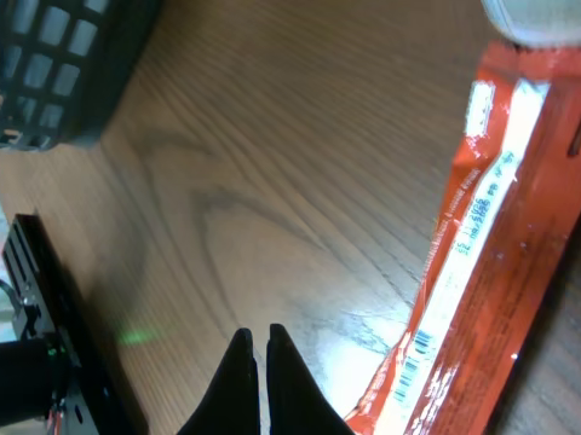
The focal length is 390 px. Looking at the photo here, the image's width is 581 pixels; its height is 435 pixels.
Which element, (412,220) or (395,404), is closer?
(395,404)

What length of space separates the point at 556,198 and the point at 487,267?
0.03 metres

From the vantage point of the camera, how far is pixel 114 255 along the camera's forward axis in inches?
12.95

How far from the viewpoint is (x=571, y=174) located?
14.5 cm

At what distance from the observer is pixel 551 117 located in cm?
14.7

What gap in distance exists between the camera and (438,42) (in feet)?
0.61

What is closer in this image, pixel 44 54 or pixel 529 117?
pixel 529 117

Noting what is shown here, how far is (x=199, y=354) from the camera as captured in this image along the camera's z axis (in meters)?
0.26

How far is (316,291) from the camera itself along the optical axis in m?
0.21

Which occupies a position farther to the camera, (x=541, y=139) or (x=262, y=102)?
(x=262, y=102)

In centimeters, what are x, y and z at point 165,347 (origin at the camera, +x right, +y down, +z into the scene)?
(-9.1, 9.4, 27.6)

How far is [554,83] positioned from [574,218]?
1.91 inches

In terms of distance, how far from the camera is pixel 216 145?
267 mm

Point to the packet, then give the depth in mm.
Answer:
[498, 230], 149 mm

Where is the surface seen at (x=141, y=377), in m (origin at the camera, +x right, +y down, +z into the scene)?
(-0.114, 0.122, 0.289)

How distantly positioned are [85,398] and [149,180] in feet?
0.58

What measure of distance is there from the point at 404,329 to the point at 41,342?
29.7 centimetres

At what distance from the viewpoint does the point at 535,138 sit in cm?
14.8

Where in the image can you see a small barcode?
[419, 351]
